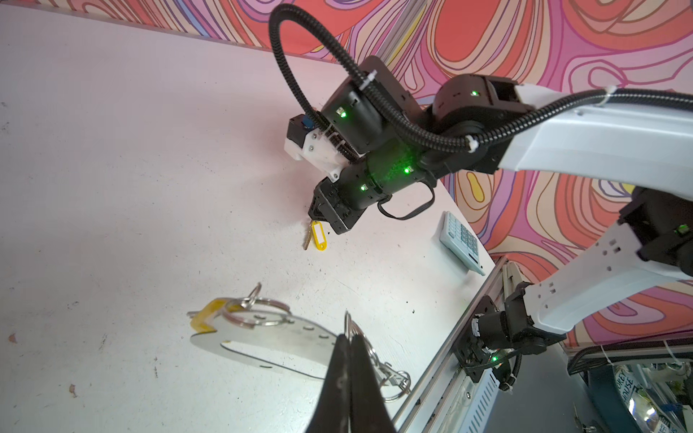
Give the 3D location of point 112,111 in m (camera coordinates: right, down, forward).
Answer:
(-0.323, -0.129, 0.330)

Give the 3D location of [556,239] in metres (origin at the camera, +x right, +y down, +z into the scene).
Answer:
(0.553, 0.068, 0.645)

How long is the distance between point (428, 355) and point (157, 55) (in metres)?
0.67

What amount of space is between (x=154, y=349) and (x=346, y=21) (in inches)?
30.92

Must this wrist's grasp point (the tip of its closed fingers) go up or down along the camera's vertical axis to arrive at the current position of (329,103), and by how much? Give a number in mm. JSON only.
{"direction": "up", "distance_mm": 147}

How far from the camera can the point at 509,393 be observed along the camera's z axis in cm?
48.7

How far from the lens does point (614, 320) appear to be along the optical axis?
0.61 m

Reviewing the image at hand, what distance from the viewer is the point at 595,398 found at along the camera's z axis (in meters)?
0.62

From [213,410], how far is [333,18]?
792mm

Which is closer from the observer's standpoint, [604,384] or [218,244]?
[218,244]

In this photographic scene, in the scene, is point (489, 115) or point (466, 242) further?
point (466, 242)

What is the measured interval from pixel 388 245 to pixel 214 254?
0.31 meters

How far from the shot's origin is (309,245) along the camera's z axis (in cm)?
39.8

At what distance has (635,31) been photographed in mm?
475

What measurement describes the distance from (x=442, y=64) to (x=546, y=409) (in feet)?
2.81

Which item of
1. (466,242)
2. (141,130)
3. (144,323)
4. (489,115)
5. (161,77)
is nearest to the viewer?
(489,115)

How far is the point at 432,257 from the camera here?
1.813ft

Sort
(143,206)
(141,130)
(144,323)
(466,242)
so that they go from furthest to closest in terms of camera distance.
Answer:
1. (466,242)
2. (141,130)
3. (143,206)
4. (144,323)

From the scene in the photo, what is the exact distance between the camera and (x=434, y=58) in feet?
2.46

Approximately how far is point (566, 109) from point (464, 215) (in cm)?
64.6

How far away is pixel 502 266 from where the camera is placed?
69.9 cm

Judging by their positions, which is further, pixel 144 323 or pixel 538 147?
pixel 144 323

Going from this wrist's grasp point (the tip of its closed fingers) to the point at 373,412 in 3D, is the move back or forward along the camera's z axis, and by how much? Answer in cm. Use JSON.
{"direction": "back", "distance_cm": 3.4}

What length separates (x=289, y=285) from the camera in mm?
350

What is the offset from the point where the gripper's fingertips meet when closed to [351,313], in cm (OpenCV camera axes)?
(0.5, 9.8, 28.9)

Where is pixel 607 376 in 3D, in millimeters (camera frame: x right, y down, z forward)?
(667, 396, 623)

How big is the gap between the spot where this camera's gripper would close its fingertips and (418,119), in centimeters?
20.7
